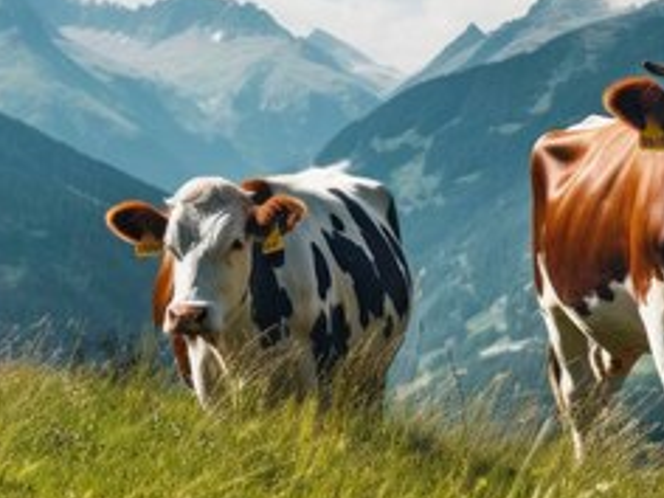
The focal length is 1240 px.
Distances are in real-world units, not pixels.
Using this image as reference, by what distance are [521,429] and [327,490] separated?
3445mm

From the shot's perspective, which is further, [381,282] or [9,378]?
[381,282]

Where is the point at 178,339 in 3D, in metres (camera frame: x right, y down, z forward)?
(-1.22, 0.72, 9.95)

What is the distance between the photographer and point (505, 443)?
25.6 ft

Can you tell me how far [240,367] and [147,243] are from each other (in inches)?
58.4

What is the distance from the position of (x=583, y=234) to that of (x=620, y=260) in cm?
73

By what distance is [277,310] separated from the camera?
965 centimetres

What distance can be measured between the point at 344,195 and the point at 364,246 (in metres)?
0.98

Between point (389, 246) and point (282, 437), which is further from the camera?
point (389, 246)

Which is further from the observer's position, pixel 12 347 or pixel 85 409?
pixel 12 347

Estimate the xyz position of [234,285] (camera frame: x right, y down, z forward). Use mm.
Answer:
(-724, 272, 9288)

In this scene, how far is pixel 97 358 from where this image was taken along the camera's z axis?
1230 centimetres

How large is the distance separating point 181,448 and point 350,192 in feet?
22.8

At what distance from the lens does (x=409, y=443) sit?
7479 mm

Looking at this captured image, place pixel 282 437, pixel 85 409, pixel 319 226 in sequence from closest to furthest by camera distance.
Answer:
pixel 282 437 → pixel 85 409 → pixel 319 226

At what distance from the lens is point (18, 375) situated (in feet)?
29.4

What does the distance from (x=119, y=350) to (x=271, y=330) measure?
219cm

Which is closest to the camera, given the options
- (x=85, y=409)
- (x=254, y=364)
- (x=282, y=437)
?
(x=282, y=437)

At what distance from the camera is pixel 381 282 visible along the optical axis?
1145 centimetres

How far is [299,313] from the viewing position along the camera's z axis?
9.84 m

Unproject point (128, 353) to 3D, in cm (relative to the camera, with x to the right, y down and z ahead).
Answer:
(-184, 94, 1124)

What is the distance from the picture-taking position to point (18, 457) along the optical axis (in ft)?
18.1

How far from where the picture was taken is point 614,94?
26.0 ft
